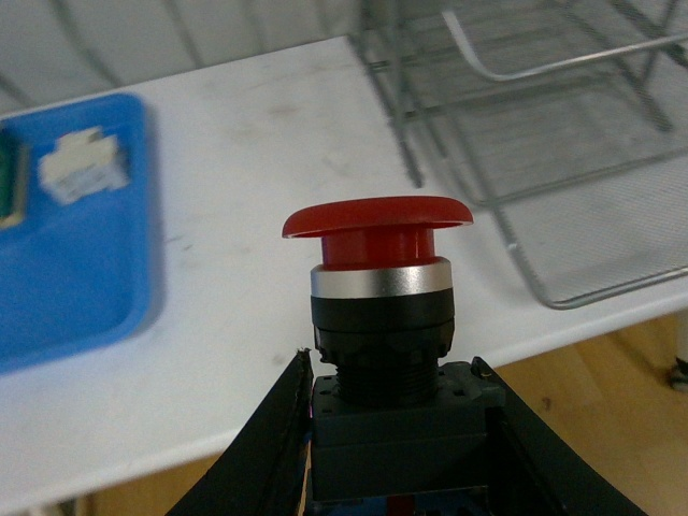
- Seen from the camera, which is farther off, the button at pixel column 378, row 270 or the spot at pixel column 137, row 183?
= spot at pixel column 137, row 183
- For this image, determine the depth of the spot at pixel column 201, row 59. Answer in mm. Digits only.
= 545
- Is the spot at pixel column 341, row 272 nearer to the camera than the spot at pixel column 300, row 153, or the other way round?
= spot at pixel column 341, row 272
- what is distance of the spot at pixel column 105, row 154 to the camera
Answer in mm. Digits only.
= 439
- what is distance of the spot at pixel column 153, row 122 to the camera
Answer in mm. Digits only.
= 511
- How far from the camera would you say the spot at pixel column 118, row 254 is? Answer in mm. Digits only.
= 418
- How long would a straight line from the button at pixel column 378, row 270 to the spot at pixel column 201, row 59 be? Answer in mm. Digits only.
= 569
